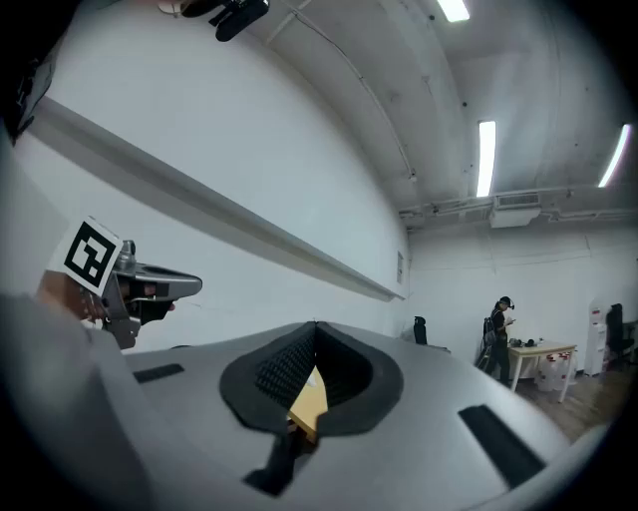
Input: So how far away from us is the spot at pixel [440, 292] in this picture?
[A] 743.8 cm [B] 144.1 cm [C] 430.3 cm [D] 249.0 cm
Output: D
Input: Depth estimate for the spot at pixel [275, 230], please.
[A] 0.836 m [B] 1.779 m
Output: A
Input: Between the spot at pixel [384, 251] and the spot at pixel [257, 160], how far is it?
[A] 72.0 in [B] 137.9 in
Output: A
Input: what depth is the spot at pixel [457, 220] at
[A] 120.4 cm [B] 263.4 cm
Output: B
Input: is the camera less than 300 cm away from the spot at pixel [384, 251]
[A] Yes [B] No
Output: A
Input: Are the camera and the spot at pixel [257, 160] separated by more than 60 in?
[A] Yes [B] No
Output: B
